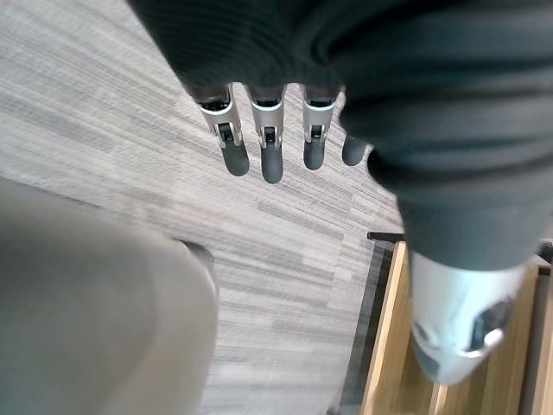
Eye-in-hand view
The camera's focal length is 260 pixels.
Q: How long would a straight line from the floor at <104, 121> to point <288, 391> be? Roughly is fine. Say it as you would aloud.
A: Seventy-five centimetres.
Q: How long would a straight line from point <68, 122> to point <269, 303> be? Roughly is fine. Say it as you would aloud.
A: Fifty-five centimetres.
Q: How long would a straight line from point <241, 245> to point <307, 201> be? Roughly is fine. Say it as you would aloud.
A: Twenty-two centimetres.
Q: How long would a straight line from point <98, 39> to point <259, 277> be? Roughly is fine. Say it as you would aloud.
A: Fifty-seven centimetres.
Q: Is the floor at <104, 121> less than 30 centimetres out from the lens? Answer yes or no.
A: No.
